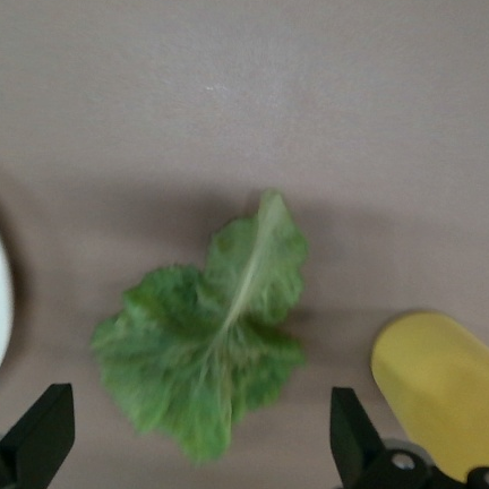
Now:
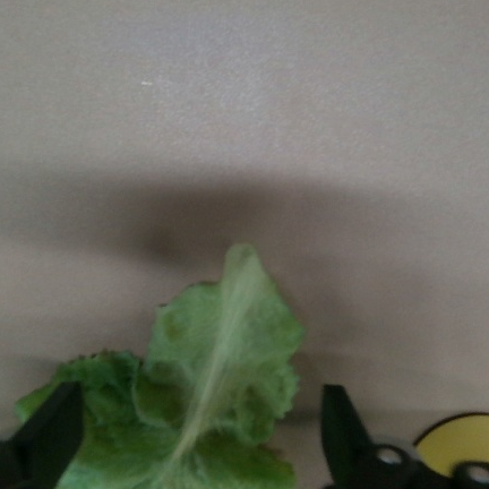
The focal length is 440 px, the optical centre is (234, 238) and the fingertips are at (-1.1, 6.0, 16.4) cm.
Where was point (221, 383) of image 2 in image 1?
[255, 278]
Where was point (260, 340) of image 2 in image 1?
[281, 249]
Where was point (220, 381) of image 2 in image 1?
[255, 277]
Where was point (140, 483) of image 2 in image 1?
[200, 348]
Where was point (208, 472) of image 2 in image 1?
[245, 339]
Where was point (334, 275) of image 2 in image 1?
[329, 216]
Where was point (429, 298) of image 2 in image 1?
[392, 232]
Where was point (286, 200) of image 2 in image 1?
[298, 167]
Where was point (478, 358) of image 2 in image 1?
[422, 272]
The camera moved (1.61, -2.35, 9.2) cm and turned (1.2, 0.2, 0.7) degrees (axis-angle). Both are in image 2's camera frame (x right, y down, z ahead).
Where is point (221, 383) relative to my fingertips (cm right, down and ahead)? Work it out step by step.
Same point in image 1: (255, 278)
Lens distortion: small
Corrected for the turn = (255, 278) rotated by (-1.2, -0.2, -0.7) degrees = (254, 287)
Parallax in y = 287 - 383 = -96 px
Pixels from centre = 287 - 238 = 49 px
Depth = (focal length * move down - pixels from centre * move ahead) / parallax = (440 * (-2.35) - 49 * 9.2) / (-96) = (-1034 - 450.8) / (-96) = -1484.8 / (-96) = 15.5 cm
Right of the camera = (x - centre x) * depth / focal length = (221 - 234) * 15.5 / 440 = -0.5 cm
Down from the camera = (y - centre y) * depth / focal length = (383 - 238) * 15.5 / 440 = 5.1 cm
Offset = (right, down, depth) - fingertips = (-0.5, 5.1, 15.5) - (-1.1, 6.0, 16.4) = (0.6, -0.9, -0.9) cm
Between the fingers? yes
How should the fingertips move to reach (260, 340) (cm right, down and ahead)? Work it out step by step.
Same point in image 1: (281, 249)
Lens distortion: small
Corrected for the turn = (281, 249) rotated by (-1.2, -0.2, -0.7) degrees = (280, 258)
Parallax in y = 258 - 340 = -82 px
Pixels from centre = 258 - 238 = 20 px
Depth = (focal length * move down - pixels from centre * move ahead) / parallax = (440 * (-2.35) - 20 * 9.2) / (-82) = (-1034 - 184) / (-82) = -1218 / (-82) = 14.9 cm
Right of the camera = (x - centre x) * depth / focal length = (260 - 234) * 14.9 / 440 = 0.9 cm
Down from the camera = (y - centre y) * depth / focal length = (340 - 238) * 14.9 / 440 = 3.5 cm
Offset = (right, down, depth) - fingertips = (0.9, 3.5, 14.9) - (-1.1, 6.0, 16.4) = (2.0, -2.5, -1.5) cm
Between the fingers? no
